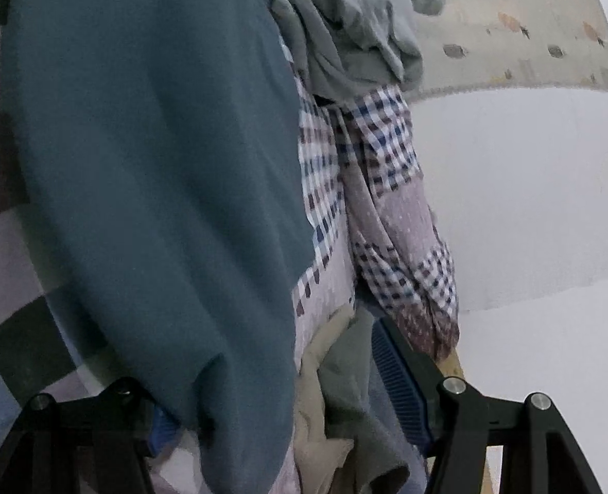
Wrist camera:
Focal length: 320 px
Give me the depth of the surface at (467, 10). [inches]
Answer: 37.7 inches
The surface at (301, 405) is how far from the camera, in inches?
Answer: 10.1 inches
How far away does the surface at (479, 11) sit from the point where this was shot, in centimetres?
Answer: 94.7 centimetres
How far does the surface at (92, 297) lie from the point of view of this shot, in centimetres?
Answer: 7.2 centimetres
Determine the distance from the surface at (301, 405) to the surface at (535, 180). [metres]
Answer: 1.491 metres
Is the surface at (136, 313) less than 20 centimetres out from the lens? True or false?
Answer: True
